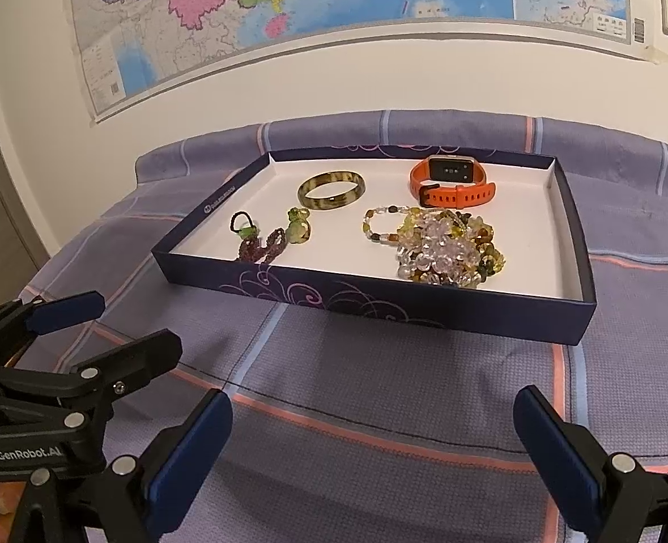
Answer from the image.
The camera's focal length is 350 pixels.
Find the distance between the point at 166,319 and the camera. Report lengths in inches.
approx. 9 in

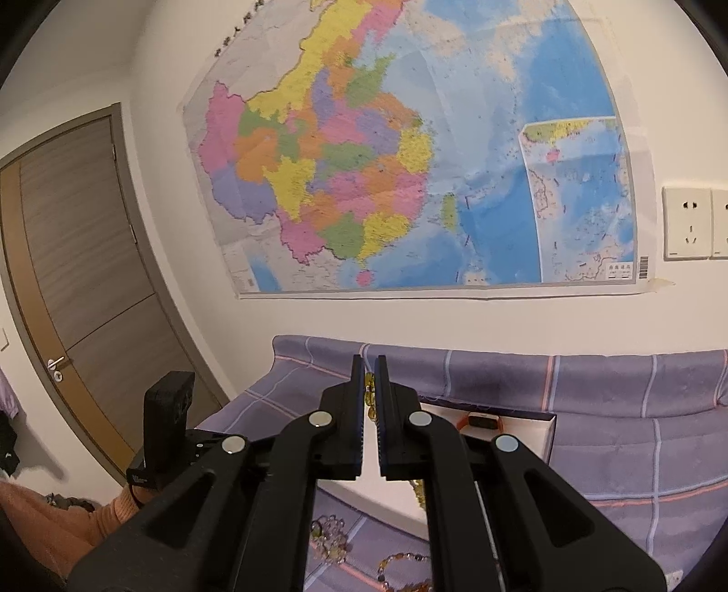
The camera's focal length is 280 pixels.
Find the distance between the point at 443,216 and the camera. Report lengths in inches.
approx. 13 in

